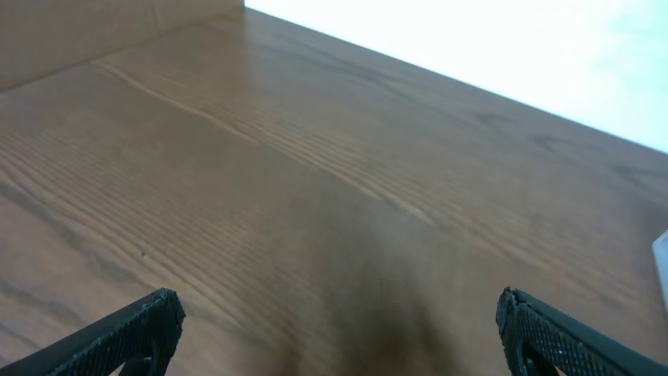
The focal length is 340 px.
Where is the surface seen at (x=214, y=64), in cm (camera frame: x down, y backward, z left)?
(-18.9, -51.4, 18.6)

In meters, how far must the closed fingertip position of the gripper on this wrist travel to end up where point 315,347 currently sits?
0.17

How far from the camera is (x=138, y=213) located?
306mm

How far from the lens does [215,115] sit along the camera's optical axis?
0.42 metres

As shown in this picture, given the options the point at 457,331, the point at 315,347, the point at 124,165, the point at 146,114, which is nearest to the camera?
the point at 315,347

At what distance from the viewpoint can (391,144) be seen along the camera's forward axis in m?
0.43

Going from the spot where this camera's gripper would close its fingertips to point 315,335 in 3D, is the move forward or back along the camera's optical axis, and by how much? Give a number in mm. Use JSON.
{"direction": "forward", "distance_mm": 156}

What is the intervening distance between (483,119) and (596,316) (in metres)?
0.30

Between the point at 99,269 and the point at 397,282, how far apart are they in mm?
241

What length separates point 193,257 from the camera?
28.3 centimetres

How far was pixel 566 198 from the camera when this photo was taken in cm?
40.4

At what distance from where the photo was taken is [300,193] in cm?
35.1

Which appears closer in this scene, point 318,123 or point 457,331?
point 457,331

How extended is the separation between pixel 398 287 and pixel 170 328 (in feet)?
0.74

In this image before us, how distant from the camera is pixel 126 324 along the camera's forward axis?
0.235 ft

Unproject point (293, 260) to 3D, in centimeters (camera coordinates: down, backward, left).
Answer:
(6.3, -29.4, 3.7)

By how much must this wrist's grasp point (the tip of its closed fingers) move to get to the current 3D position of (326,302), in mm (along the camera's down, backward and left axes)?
(58, -176, 7)

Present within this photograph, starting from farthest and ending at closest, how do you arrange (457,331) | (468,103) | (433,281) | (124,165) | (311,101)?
(468,103) > (311,101) > (124,165) > (433,281) > (457,331)

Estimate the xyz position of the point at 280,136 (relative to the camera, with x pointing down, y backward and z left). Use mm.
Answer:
(-63, -412, 68)

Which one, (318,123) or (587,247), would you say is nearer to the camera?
(587,247)

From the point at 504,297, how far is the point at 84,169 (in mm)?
386

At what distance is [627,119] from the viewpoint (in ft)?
1.68

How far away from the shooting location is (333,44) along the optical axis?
2.053 ft

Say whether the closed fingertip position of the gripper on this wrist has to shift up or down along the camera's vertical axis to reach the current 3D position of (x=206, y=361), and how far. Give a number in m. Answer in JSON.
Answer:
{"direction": "down", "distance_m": 0.085}

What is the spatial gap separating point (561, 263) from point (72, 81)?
61.0 cm

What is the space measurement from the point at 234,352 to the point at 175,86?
369 millimetres

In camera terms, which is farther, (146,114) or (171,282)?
(146,114)
